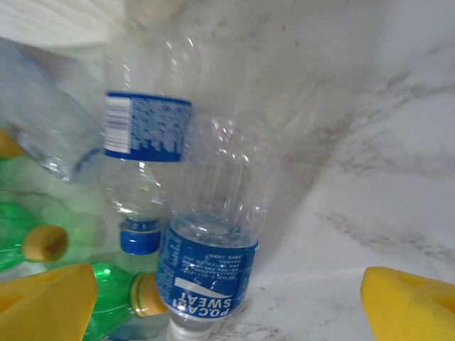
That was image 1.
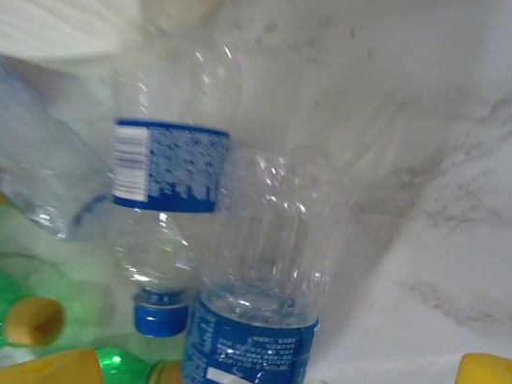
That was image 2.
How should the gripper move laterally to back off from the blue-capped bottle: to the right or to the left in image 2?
right

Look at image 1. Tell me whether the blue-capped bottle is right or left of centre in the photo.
left

